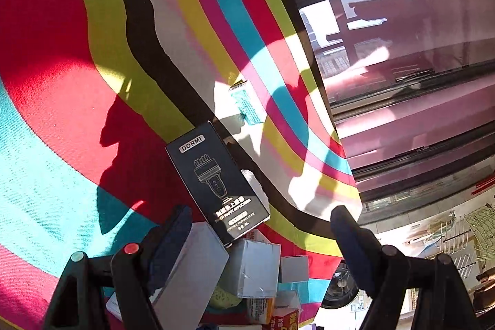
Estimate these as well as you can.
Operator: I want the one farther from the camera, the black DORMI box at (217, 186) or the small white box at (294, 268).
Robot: the small white box
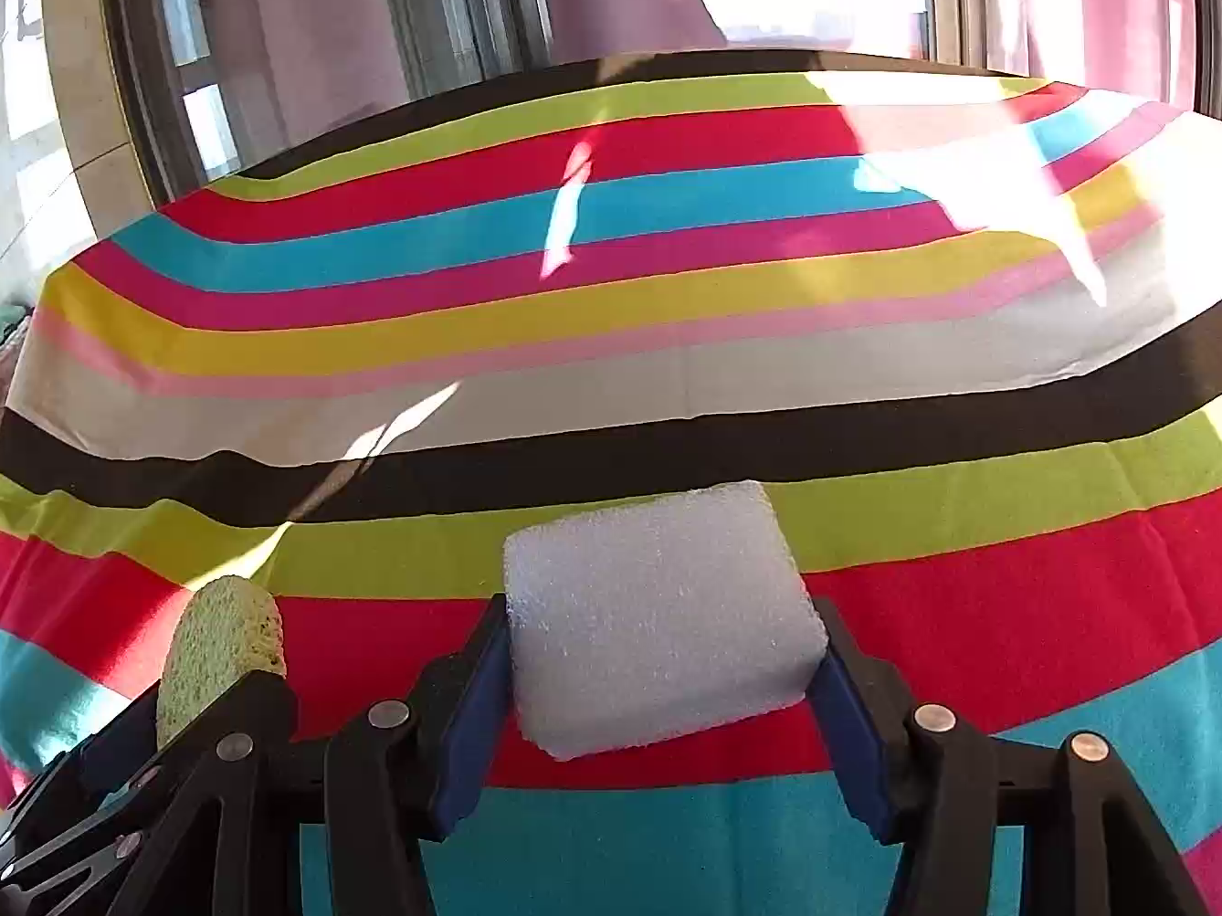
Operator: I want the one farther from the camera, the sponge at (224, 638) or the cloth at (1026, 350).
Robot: the cloth
